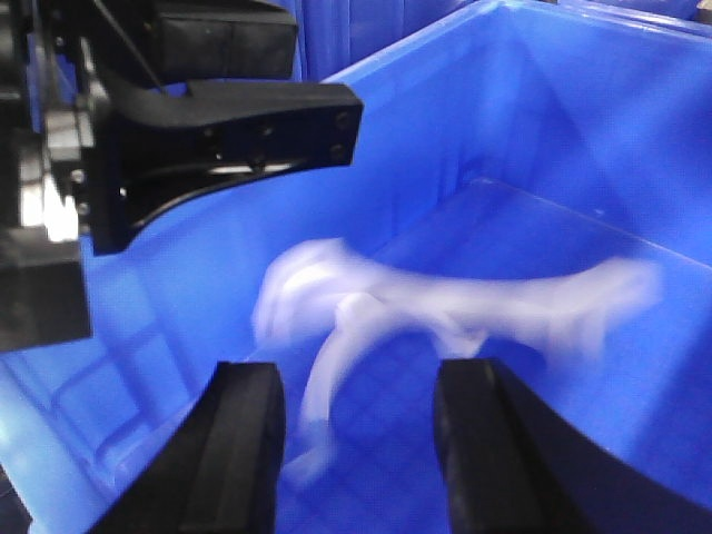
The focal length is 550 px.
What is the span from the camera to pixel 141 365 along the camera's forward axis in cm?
31.0

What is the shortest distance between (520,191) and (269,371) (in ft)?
1.435

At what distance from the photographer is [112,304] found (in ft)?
0.912

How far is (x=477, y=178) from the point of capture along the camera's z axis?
20.70 inches

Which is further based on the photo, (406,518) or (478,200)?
(478,200)

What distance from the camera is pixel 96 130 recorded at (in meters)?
0.119

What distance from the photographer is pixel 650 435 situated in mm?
328

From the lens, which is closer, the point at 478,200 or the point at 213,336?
the point at 213,336

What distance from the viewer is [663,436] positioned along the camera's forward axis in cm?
32.7

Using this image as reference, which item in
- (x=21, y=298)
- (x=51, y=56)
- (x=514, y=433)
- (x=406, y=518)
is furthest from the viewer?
(x=406, y=518)

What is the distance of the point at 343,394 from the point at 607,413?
163 millimetres

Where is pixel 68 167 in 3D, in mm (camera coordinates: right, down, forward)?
(-63, -18, 122)

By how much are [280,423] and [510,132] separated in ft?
1.397

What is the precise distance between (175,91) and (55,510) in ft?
0.391

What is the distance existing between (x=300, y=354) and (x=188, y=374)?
7.5 cm

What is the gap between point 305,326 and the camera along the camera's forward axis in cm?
38.9

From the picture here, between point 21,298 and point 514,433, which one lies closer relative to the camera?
point 514,433

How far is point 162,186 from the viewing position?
143 millimetres

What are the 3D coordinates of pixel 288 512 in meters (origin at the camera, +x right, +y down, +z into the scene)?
(-0.037, 0.147, 0.309)

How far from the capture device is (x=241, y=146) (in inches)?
5.68

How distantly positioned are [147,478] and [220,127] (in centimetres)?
8.4

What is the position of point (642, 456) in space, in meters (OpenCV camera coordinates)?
(0.164, 0.120, 0.320)

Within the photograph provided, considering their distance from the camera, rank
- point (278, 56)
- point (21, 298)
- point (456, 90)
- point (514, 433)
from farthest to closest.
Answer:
1. point (456, 90)
2. point (278, 56)
3. point (21, 298)
4. point (514, 433)
